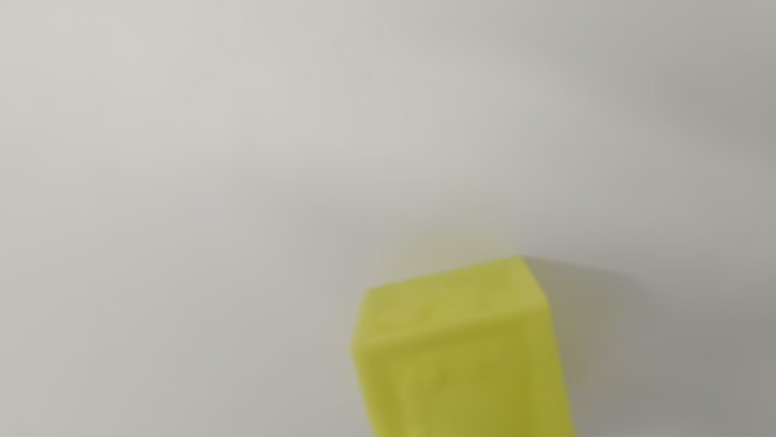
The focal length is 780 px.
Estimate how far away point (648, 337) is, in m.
0.259
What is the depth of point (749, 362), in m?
0.261
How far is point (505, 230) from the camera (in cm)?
25.0
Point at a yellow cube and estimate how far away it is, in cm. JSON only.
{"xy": [455, 348], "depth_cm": 21.1}
